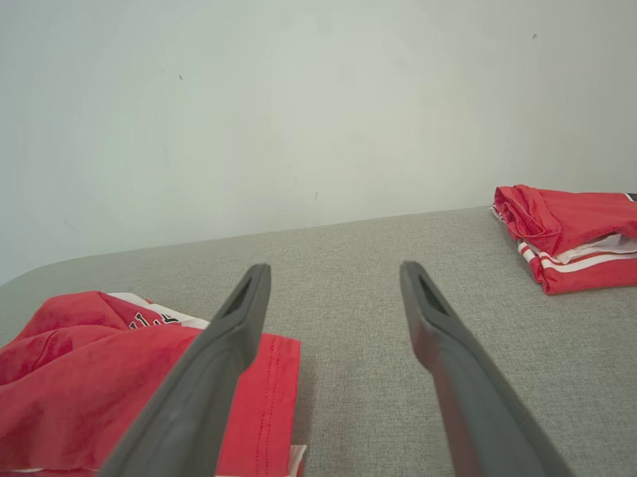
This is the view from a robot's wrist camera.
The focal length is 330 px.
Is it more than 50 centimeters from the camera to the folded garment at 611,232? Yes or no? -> no
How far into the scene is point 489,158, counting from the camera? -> ~54.5 centimeters
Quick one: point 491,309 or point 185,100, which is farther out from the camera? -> point 185,100
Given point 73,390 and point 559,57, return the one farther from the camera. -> point 559,57
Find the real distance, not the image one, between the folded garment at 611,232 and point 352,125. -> ~41.6 centimeters
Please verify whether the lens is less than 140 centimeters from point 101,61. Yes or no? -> yes
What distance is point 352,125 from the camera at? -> ~56.9 centimeters
